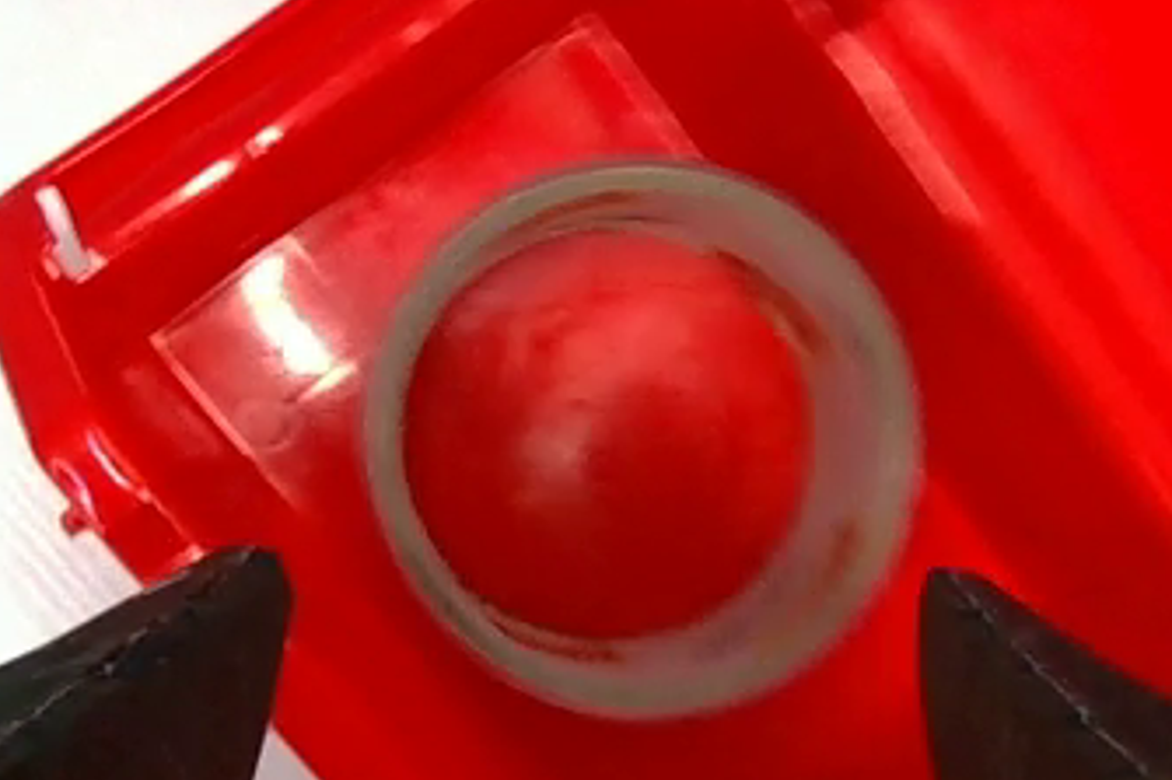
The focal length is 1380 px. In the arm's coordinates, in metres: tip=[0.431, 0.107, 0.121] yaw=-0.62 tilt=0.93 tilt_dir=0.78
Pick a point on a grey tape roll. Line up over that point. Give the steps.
Grey tape roll: pixel (865, 431)
Going straight down, the gripper lands at: (496, 549)
Offset right in the picture ≈ 0.057 m
Offset up in the picture ≈ 0.021 m
Picture right, in the arm's axes = (cos(yaw), sin(yaw)) = (cos(-0.62), sin(-0.62)) = (0.814, -0.581)
Picture up, in the arm's axes = (-sin(yaw), cos(yaw)) = (0.581, 0.814)
Move = offset right × picture right + offset up × picture up = 0.057 × (0.814, -0.581) + 0.021 × (0.581, 0.814) = (0.059, -0.016) m
New position = tip + move = (0.431, 0.107) + (0.059, -0.016) = (0.490, 0.091) m
Distance to move = √(0.059² + (-0.016)²) = 0.061 m
Lined up to begin with (within 0.02 m)? 0.061 ≥ 0.02, so no
